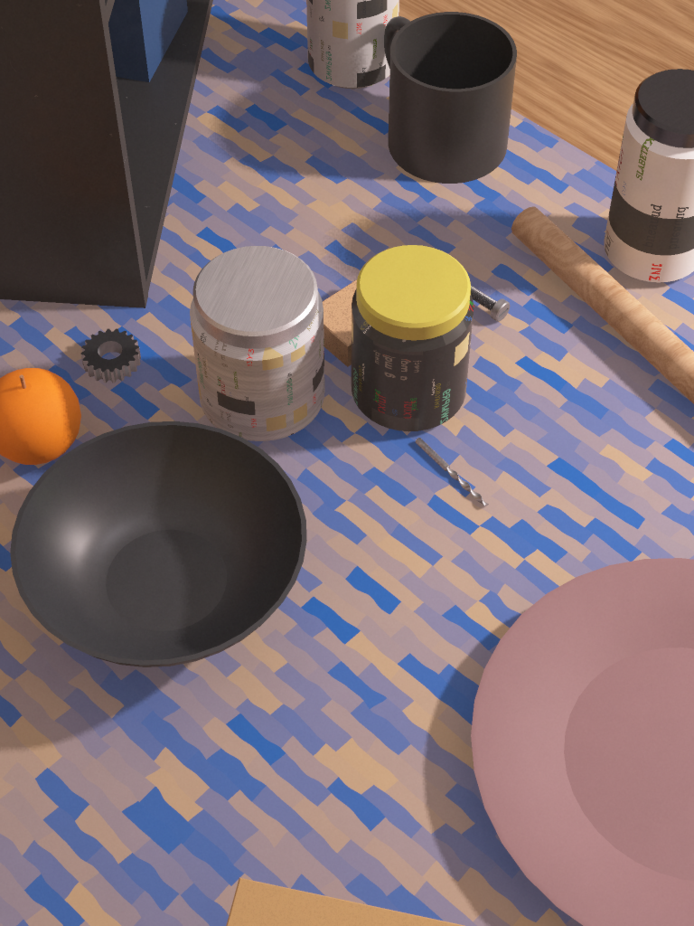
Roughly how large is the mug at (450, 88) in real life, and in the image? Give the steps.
Physical size: about 12.4 cm
Endpoints: (450, 12), (450, 183)
Size in the image = 183 - 12 = 171 px
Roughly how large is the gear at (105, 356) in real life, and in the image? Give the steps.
Physical size: about 3.9 cm
Endpoints: (82, 362), (139, 349)
Size in the image = sqrt((139 - 82)^2 + (362 - 349)^2) = 58 px
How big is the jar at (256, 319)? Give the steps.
Physical size: about 12.3 cm
Endpoints: (254, 246), (260, 440)
Size in the image = sqrt((260 - 254)^2 + (440 - 246)^2) = 194 px
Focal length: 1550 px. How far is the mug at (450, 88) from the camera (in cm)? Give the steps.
Depth = focal length * physical size / size in the image = 1550 * 12.4 / 171 = 112.4 cm
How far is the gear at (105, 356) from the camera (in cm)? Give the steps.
Depth = focal length * physical size / size in the image = 1550 * 3.9 / 58 = 104.2 cm
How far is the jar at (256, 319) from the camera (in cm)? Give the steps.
Depth = focal length * physical size / size in the image = 1550 * 12.3 / 194 = 98.3 cm
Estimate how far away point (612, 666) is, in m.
0.895
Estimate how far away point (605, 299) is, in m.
1.046
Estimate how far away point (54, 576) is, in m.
0.914
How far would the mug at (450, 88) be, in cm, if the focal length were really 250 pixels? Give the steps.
Depth = focal length * physical size / size in the image = 250 * 12.4 / 171 = 18.1 cm
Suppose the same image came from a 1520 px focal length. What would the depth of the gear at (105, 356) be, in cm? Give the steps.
Depth = focal length * physical size / size in the image = 1520 * 3.9 / 58 = 102.2 cm
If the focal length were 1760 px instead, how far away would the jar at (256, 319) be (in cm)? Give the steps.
Depth = focal length * physical size / size in the image = 1760 * 12.3 / 194 = 111.6 cm
